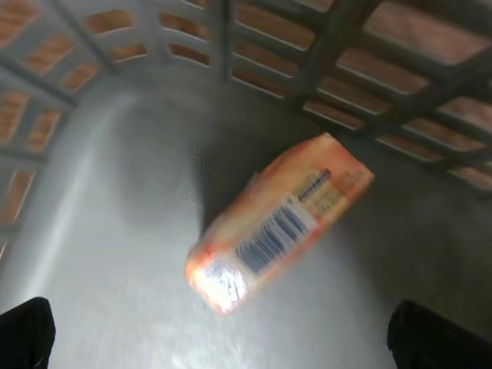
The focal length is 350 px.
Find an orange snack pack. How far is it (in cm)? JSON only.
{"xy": [298, 195], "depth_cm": 12.7}
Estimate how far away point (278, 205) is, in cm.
12.7
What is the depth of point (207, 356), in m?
0.18
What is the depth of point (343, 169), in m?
0.13
